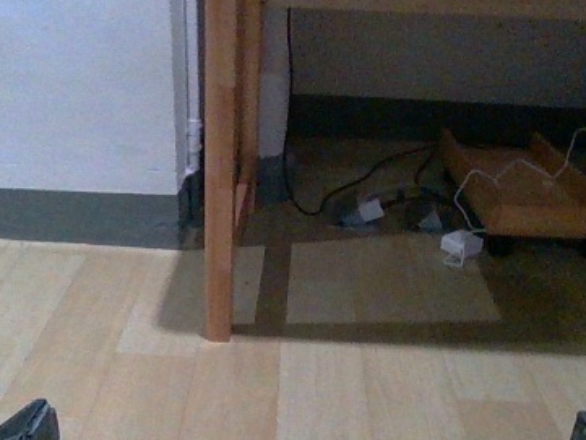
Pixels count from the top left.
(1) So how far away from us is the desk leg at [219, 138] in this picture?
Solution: 83.8 cm.
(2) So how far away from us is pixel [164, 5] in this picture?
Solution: 109.6 cm.
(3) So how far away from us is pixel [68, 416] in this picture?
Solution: 79.6 cm.
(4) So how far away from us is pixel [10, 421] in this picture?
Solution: 8.6 cm.
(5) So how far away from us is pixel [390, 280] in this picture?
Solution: 116.4 cm.
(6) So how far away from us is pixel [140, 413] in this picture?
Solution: 81.3 cm.
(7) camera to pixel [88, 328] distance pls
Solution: 97.4 cm.
